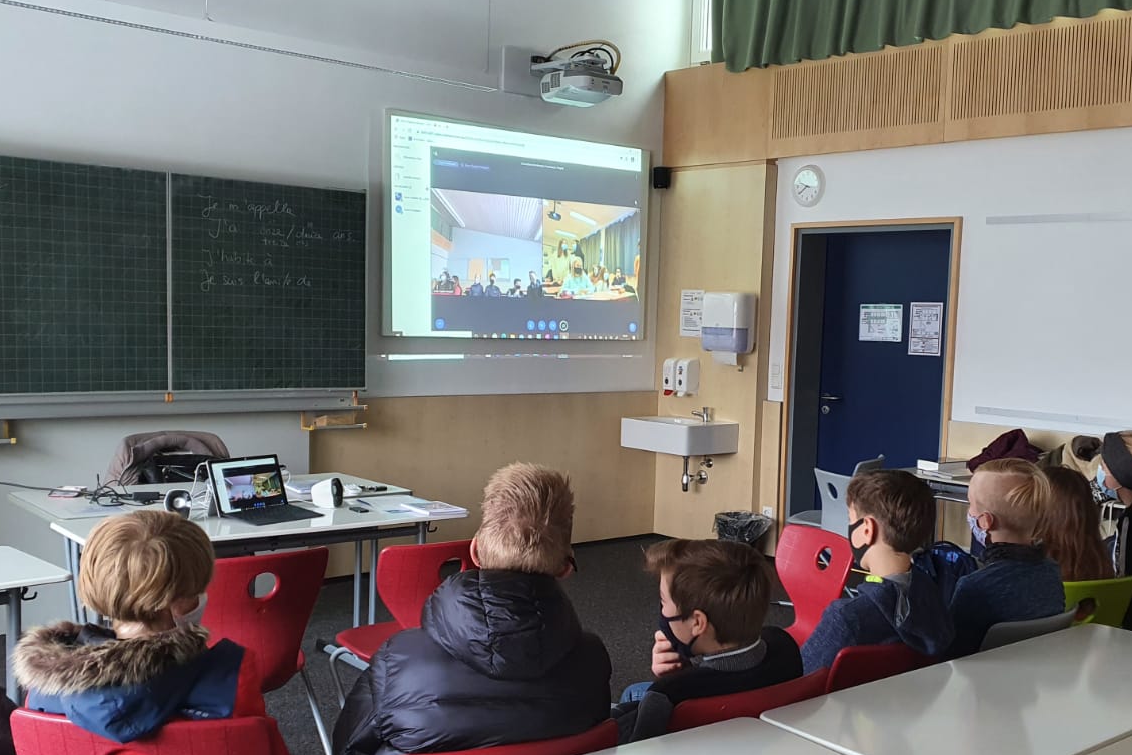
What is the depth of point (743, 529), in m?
6.984
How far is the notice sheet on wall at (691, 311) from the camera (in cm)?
749.6
